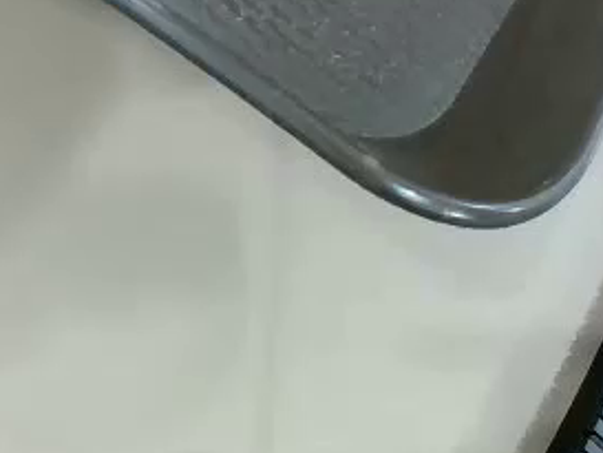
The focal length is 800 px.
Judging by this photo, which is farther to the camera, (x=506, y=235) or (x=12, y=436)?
(x=506, y=235)

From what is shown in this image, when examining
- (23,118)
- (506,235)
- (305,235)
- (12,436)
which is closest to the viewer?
(12,436)

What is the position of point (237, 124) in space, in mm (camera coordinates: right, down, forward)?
(-23, -38, 297)

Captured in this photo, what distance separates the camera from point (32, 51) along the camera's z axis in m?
0.280

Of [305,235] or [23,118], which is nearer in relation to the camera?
[23,118]

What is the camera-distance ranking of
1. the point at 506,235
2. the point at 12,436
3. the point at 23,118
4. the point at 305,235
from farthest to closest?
the point at 506,235 → the point at 305,235 → the point at 23,118 → the point at 12,436

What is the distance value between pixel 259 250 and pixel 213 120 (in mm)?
52

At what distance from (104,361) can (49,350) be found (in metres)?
0.019

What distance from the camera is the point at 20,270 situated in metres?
0.257

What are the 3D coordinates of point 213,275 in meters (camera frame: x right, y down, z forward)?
(-0.031, 0.017, 0.278)

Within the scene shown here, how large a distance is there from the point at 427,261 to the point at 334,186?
4.6cm

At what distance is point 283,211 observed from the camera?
293mm

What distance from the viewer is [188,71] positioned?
0.974 ft

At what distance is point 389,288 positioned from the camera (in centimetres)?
29.8

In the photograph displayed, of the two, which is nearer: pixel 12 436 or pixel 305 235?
pixel 12 436

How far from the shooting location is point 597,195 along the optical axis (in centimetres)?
34.3

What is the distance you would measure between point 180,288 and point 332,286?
0.056 metres

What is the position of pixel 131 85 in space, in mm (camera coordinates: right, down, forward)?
(-62, -53, 288)

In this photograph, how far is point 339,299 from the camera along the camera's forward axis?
0.953ft

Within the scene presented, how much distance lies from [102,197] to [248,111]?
6.5cm

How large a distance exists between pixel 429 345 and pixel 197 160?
0.111m

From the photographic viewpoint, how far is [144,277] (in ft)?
0.886

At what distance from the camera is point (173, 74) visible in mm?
295
